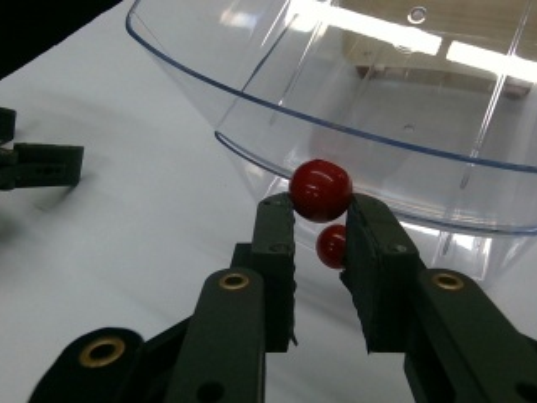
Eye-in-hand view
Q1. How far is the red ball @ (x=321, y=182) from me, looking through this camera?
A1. 4.1 in

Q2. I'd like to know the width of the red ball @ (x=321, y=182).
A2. 0.7 in

